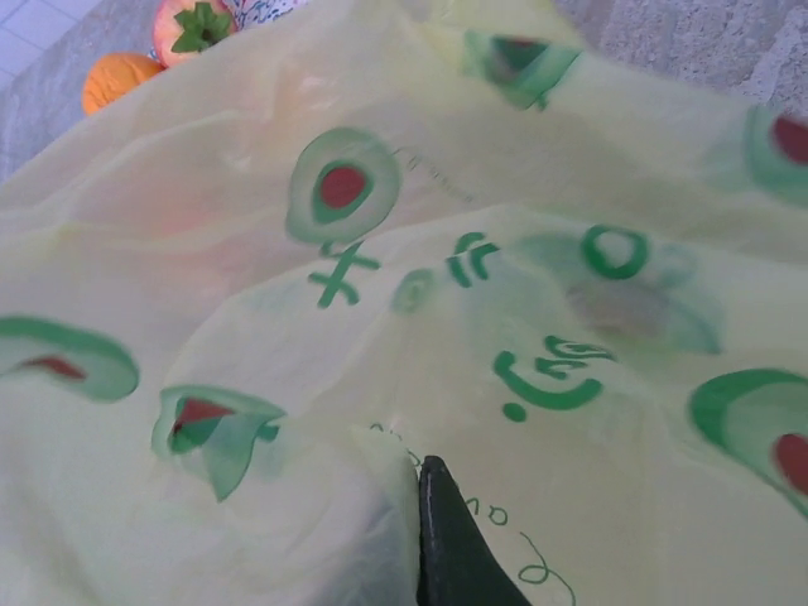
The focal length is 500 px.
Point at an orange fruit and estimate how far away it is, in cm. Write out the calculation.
Pixel: (120, 78)
Opposite edges: (83, 94), (146, 55)
Span in the image = sqrt((146 - 83)^2 + (94 - 55)^2) = 74 px
Physical span: about 4.9 cm
Distance from the camera = focal length * physical span / span in the image = 500 * 4.9 / 74 = 33.1 cm
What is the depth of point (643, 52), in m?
0.210
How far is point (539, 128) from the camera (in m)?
0.214
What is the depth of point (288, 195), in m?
0.239
